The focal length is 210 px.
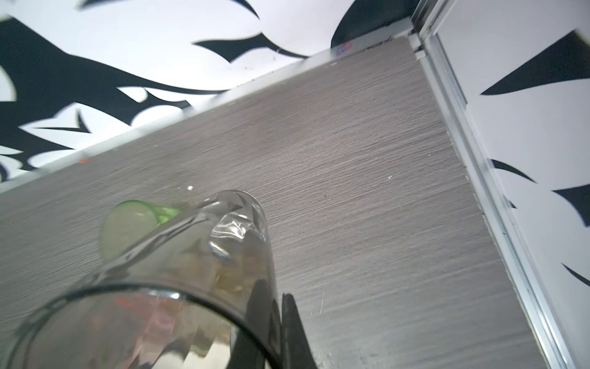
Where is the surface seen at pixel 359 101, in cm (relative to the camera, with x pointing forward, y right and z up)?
(33.5, 11.9, 12.7)

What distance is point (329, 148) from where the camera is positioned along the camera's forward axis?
330mm

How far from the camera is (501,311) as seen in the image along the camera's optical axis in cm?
26.7

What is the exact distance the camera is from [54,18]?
8.28 inches

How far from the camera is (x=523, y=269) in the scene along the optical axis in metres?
0.301

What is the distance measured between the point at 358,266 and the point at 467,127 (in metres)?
0.276

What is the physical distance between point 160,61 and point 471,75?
461mm

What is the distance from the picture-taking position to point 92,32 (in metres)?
0.231

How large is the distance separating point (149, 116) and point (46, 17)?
0.169 meters

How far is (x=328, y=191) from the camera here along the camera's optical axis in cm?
31.9

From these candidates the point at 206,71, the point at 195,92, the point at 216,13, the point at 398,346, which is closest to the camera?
the point at 216,13

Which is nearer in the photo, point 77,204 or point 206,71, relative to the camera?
point 206,71

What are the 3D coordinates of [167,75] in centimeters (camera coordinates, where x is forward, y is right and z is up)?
(30.9, -17.8, 15.4)

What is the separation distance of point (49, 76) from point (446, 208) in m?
0.548

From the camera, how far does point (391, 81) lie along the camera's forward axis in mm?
334

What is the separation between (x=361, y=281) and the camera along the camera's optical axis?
0.294m

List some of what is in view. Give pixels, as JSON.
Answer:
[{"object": "smoky grey glass", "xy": [192, 271]}]

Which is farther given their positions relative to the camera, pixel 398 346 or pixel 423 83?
pixel 423 83
